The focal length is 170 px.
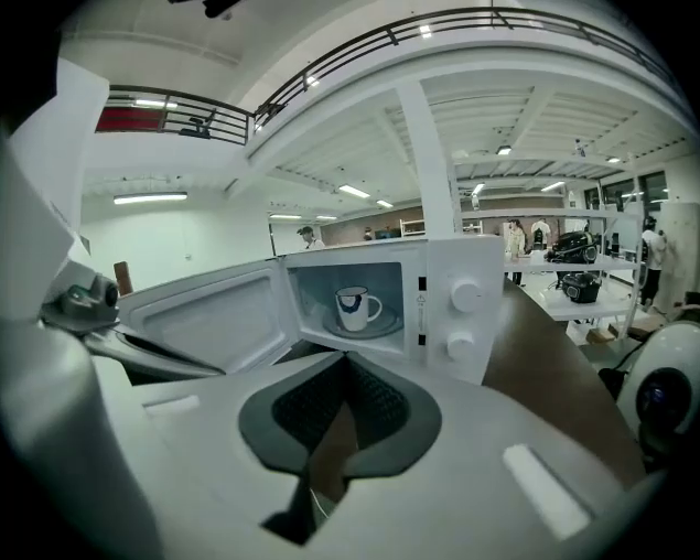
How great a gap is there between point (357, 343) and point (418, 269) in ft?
0.65

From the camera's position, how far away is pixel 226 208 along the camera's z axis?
274.0 centimetres

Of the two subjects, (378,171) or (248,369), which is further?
(378,171)

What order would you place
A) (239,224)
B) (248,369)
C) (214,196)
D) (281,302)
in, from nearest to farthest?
(248,369) < (281,302) < (214,196) < (239,224)

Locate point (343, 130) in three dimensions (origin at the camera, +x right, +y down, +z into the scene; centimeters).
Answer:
(-8.2, -192.6, 171.0)

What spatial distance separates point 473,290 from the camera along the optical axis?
6.47 inches

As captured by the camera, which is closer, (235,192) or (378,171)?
(235,192)

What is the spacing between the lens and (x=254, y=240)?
333.5 cm

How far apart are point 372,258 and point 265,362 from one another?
0.31 meters

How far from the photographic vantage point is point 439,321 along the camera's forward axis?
208 millimetres

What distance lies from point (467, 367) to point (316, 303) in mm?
406

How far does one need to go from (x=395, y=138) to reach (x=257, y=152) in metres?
1.88

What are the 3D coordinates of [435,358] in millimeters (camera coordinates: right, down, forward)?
(129, 119, 224)

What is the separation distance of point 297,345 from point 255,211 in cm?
391.5

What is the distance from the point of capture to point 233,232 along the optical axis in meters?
2.92

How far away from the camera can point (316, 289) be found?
0.49 m

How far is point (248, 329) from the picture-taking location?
30.4 centimetres

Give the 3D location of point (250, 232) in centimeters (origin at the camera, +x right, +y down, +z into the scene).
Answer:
(-217.2, -104.3, 325.3)

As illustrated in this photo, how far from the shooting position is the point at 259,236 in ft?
11.28

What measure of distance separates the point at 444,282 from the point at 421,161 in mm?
1223

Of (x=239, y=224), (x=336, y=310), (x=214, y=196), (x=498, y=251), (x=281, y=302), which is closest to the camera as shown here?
(x=498, y=251)

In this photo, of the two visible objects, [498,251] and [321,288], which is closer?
[498,251]

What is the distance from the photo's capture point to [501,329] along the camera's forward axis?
0.35 metres
